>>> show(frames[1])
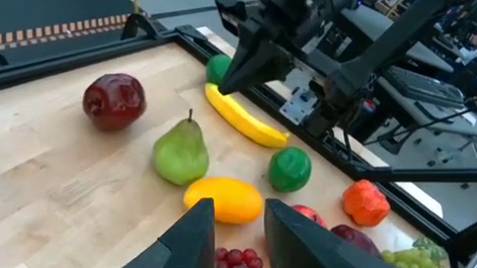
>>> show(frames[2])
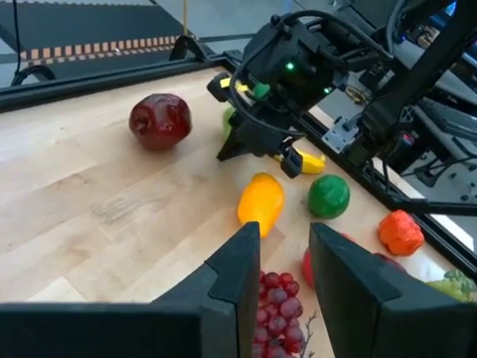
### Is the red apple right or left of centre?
Left.

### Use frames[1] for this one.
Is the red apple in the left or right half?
Left.

